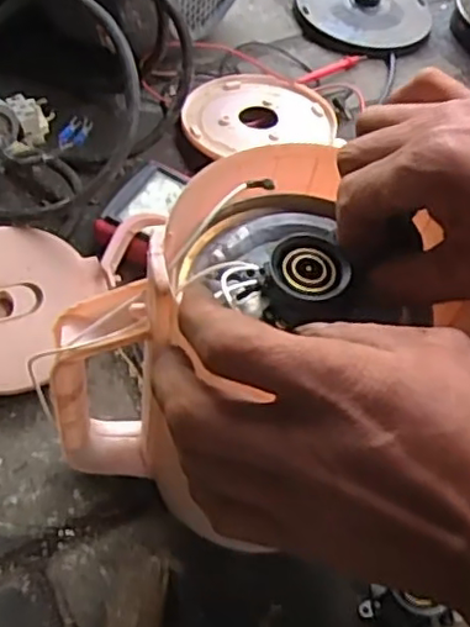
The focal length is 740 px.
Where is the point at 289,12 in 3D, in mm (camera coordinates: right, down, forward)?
(62, -341, 814)

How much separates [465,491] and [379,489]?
0.088 ft

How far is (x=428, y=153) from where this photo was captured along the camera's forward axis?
0.287 meters

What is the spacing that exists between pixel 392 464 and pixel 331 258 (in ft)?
0.386

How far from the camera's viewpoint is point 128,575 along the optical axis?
0.438 meters

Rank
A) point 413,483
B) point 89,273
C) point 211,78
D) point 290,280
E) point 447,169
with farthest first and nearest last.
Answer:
point 211,78 > point 89,273 > point 290,280 > point 447,169 > point 413,483

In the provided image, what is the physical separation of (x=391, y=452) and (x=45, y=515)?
0.948 ft

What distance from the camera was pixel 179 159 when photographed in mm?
663

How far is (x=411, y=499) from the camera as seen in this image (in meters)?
0.254

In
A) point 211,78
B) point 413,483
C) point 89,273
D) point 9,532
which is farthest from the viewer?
point 211,78

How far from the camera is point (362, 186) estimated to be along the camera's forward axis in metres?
0.314

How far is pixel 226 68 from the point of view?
2.445ft

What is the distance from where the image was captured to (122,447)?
18.66 inches

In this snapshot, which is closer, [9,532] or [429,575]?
[429,575]

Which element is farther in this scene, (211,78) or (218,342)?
(211,78)

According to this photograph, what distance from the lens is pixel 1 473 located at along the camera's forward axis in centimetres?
48.2

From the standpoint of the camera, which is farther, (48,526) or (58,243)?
(58,243)

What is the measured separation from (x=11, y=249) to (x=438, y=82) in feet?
1.078

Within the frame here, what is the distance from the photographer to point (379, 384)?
0.255 metres

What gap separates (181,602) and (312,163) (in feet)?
0.868

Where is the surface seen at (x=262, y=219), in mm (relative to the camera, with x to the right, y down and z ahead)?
(14, -48, 374)

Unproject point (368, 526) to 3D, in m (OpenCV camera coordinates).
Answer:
(0.044, 0.070, 0.260)

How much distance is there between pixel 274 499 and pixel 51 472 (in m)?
0.254
